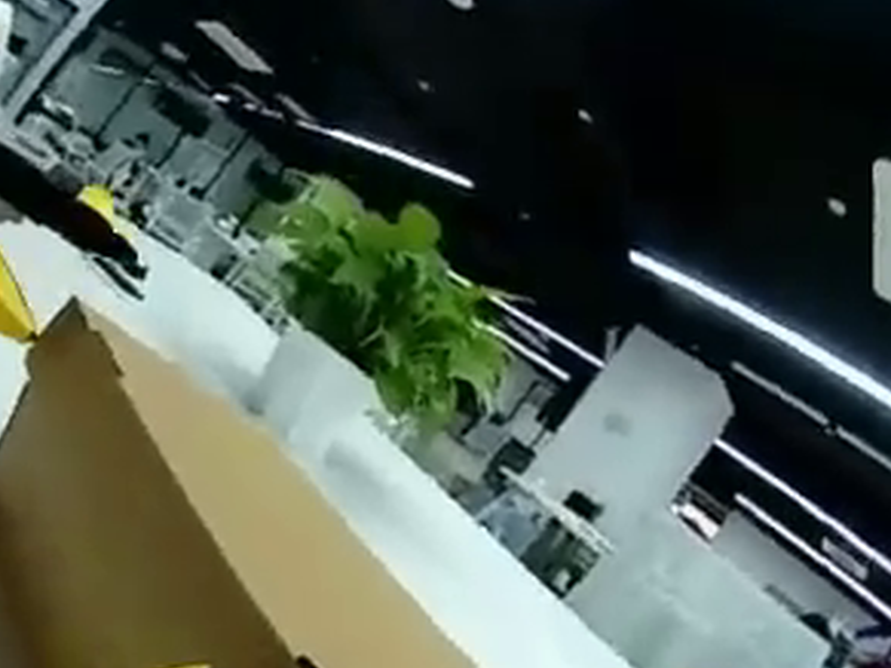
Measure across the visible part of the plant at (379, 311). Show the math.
Actual size: about 17.0 cm
Edge pixels: (341, 350), (439, 252)
Size in pixels = sqrt((439 - 341)^2 + (350 - 252)^2) = 139 px
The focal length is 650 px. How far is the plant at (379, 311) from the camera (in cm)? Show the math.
Distance from the camera = focal length * actual size / size in pixels = 650 * 17.0 / 139 = 79.5 cm
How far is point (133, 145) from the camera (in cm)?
525.8
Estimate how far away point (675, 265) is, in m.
4.052
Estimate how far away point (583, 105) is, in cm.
321.0
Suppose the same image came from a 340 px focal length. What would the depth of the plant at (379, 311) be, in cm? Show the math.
Distance from the camera = focal length * actual size / size in pixels = 340 * 17.0 / 139 = 41.6 cm
